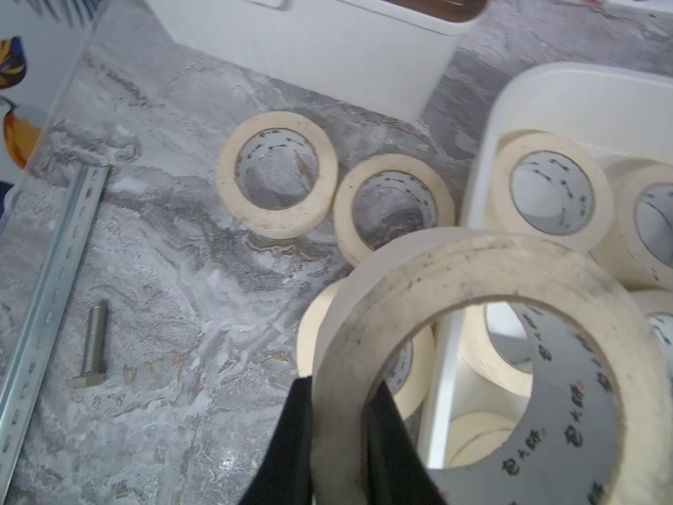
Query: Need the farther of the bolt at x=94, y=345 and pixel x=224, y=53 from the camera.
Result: Pixel x=224, y=53.
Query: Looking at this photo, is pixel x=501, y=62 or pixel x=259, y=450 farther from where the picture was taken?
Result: Pixel x=501, y=62.
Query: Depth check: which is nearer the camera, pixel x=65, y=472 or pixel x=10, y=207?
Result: Pixel x=65, y=472.
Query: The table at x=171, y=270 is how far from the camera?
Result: 28.7 cm.
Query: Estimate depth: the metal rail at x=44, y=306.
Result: 27.6 cm.
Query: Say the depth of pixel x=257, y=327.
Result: 27.8 cm.
